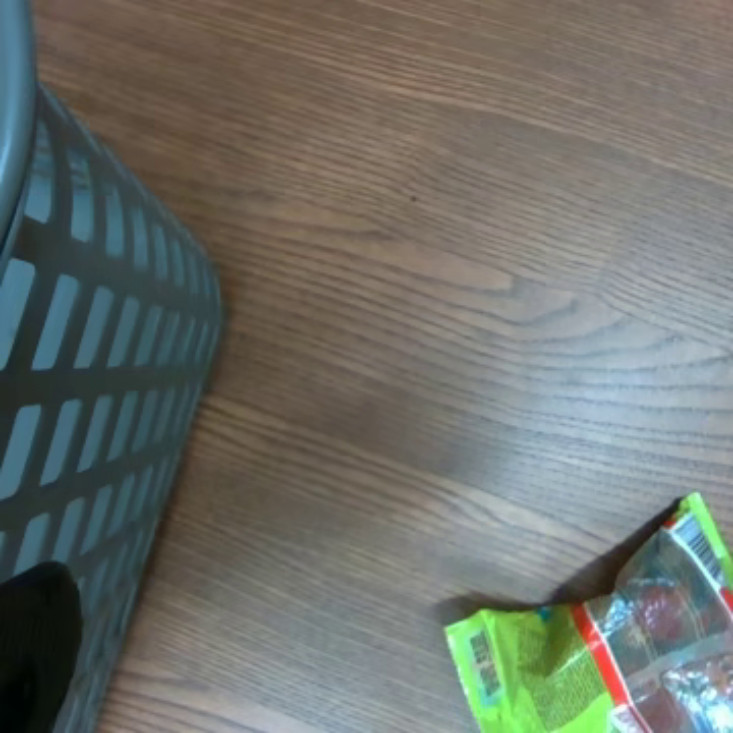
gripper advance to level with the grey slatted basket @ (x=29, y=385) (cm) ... 8
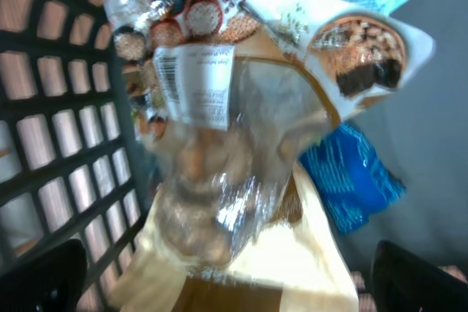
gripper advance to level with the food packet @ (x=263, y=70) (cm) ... 6
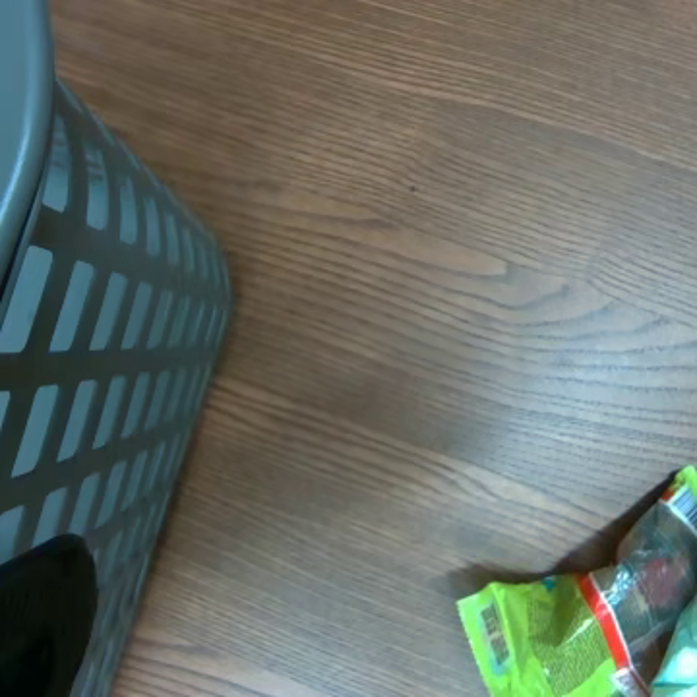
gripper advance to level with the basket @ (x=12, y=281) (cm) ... 3
